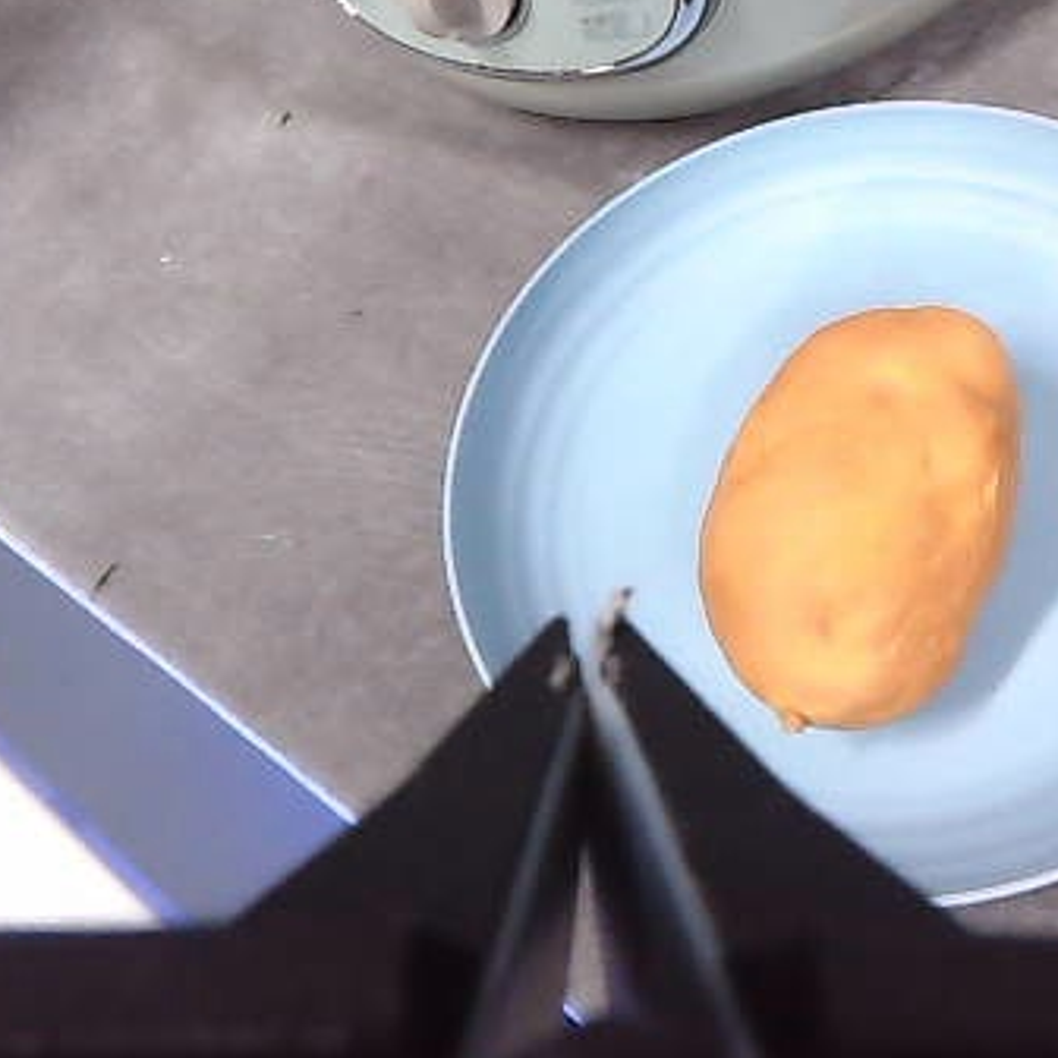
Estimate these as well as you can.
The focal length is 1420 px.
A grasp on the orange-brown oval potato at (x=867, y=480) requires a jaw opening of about 5.9 cm.
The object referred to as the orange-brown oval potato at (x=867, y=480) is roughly 9.2 cm long.
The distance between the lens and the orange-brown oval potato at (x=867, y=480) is 28.0 cm.
